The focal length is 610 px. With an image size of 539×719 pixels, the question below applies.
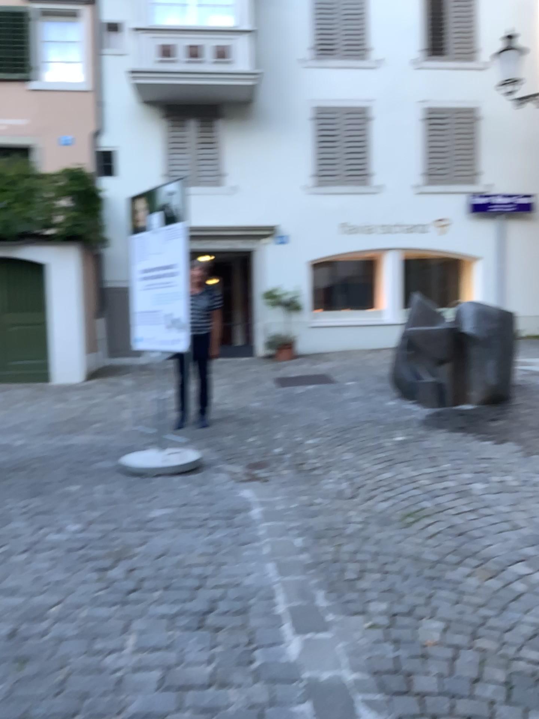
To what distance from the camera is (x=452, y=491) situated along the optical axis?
3.99 m

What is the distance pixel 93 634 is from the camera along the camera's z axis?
2.42m

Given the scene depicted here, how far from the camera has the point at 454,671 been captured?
2.12 meters

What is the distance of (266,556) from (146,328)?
2380mm

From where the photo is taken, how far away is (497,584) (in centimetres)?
275

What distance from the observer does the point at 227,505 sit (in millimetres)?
3971

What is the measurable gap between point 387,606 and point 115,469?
112 inches

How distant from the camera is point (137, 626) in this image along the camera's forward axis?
247cm

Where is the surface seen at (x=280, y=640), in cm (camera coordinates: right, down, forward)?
(5, 112, 236)

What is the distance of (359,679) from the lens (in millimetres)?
2098

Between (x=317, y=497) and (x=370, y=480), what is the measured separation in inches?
19.5

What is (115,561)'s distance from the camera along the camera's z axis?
3104 mm

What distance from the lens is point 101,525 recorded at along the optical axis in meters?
3.63

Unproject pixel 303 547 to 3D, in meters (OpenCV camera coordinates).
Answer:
(0.19, 1.06, 3.26)

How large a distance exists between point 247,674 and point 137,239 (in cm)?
358

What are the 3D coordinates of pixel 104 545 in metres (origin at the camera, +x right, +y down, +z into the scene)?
(-0.90, 1.06, 3.33)
